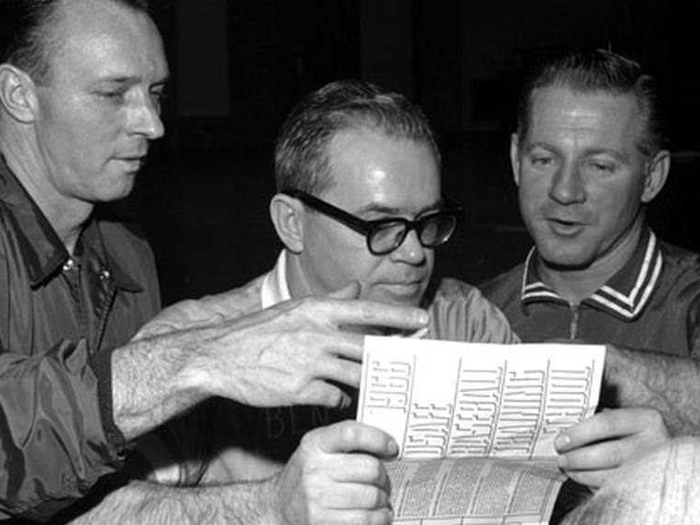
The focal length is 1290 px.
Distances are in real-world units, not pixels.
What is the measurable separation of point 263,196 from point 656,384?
41.3 feet

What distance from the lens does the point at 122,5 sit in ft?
9.81

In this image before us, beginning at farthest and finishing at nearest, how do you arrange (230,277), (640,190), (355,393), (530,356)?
(230,277) → (640,190) → (355,393) → (530,356)

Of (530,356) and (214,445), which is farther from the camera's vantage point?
(214,445)

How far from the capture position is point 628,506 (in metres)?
1.41

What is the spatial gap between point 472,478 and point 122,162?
50.9 inches

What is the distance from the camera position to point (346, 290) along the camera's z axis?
201 centimetres

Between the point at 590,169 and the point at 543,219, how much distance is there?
18 cm

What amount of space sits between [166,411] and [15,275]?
90 cm

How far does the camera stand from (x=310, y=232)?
2.75m

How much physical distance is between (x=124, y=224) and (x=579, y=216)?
1.16 meters

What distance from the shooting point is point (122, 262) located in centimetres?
315

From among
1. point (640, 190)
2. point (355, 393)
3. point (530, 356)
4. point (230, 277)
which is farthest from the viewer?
point (230, 277)

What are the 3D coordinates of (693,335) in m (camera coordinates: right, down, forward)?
(0.85, 0.18, 3.18)

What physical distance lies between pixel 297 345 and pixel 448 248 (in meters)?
8.27

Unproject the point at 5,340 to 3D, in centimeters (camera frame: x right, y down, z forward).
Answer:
(-72, 16, 267)

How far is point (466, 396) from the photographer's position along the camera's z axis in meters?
1.93

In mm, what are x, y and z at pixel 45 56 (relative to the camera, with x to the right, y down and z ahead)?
(-685, -463, 2900)

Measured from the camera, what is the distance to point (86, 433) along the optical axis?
1.99 metres

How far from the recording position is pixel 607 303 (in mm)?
3266

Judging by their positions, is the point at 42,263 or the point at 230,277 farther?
the point at 230,277

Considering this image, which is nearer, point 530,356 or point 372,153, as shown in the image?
point 530,356

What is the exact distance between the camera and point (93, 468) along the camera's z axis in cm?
202
